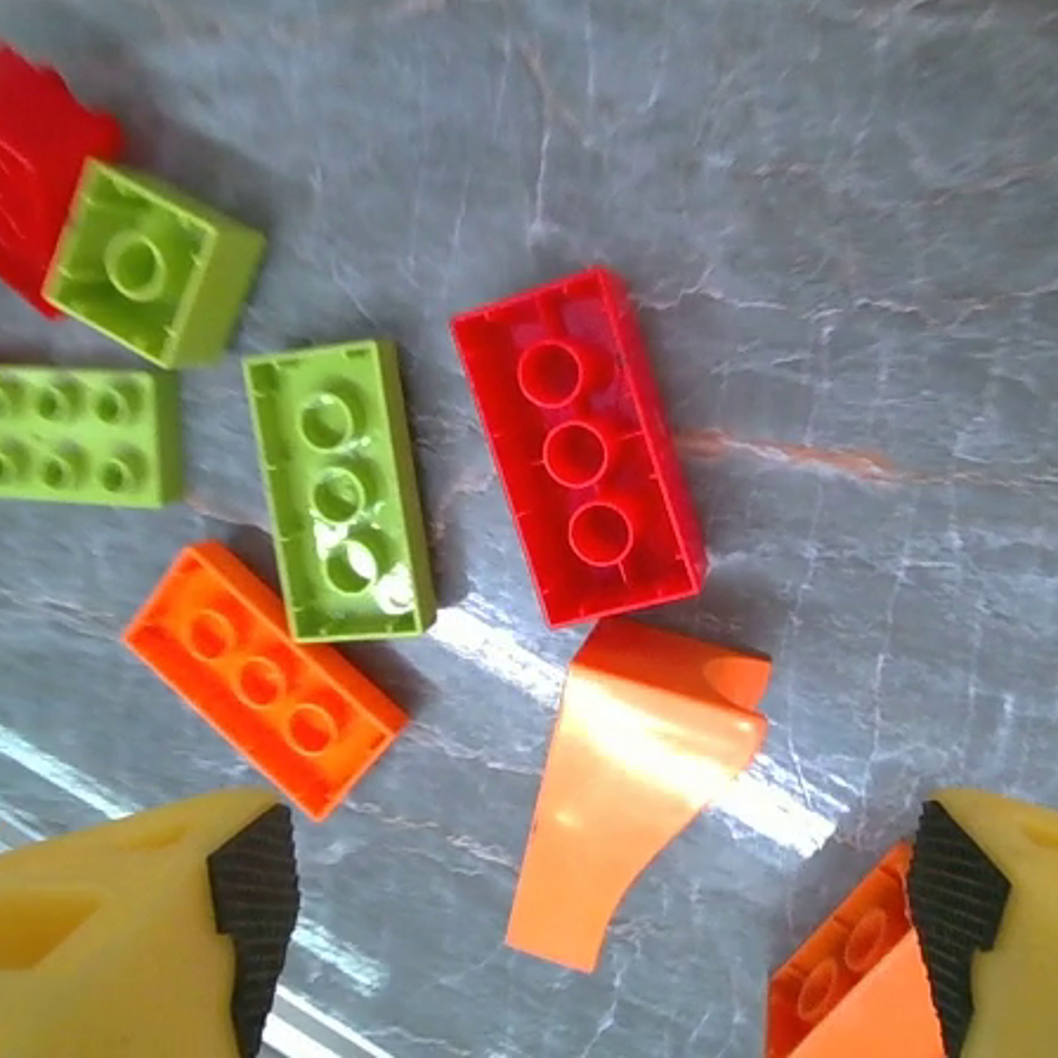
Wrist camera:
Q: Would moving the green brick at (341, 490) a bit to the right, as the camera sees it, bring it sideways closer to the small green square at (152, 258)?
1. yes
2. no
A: 2. no
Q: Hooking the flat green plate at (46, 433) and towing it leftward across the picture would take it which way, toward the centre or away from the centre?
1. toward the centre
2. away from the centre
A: 2. away from the centre
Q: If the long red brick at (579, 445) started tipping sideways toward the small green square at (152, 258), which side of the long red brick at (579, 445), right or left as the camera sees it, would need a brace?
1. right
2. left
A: 2. left
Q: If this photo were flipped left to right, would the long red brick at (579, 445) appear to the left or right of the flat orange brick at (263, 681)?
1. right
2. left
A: 2. left
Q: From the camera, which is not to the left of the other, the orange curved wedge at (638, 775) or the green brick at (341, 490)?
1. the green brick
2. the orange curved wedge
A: 2. the orange curved wedge
